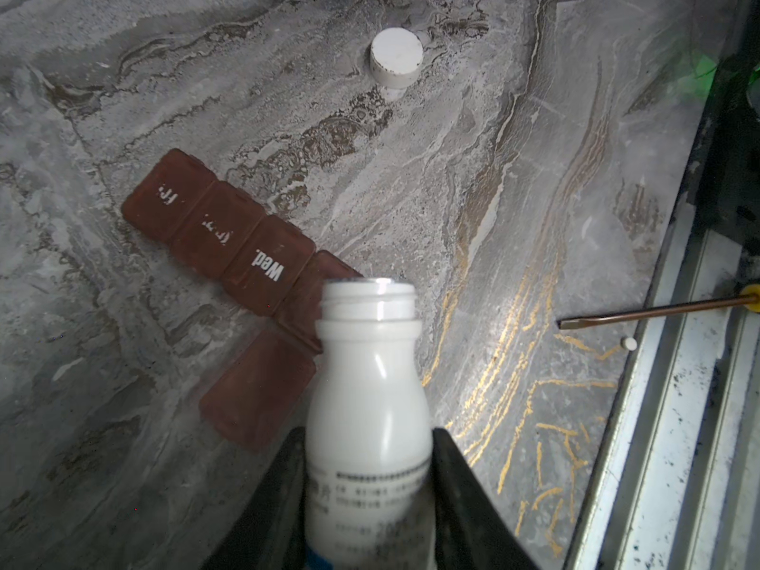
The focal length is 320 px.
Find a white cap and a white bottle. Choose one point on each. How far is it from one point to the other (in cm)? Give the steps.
White cap: pixel (397, 52), depth ≈ 18.9 cm
White bottle: pixel (368, 509), depth ≈ 7.0 cm
Gap across the image ≈ 16.9 cm
Depth gap = 18.9 - 7.0 = 11.9 cm
Straight-line distance = √(gap across the image² + depth gap²) = √(16.9² + 11.9²) = 20.7 cm
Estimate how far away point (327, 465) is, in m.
0.073
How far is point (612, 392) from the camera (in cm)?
16.3
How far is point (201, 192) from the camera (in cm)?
14.9
